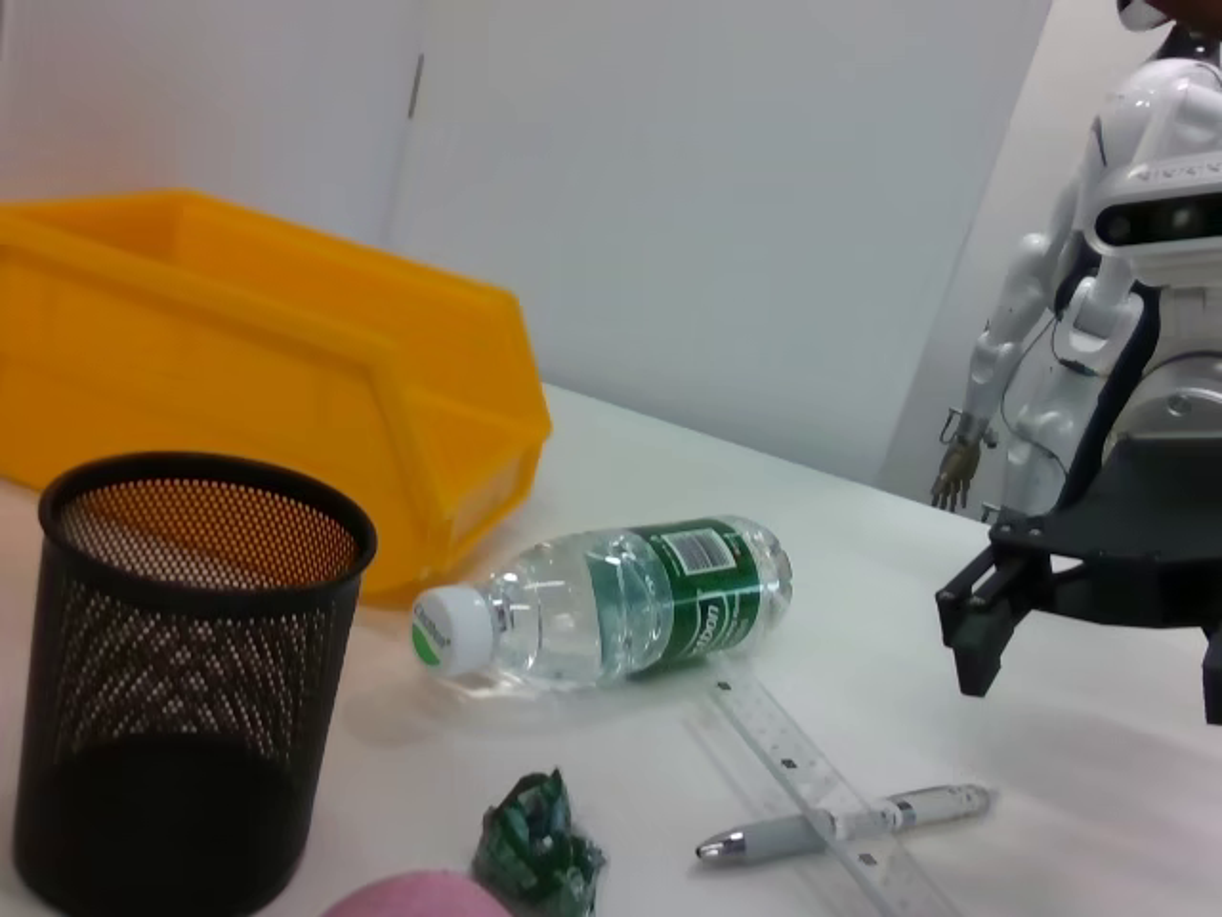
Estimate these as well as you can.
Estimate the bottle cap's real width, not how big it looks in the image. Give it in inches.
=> 1.1
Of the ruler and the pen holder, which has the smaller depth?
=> pen holder
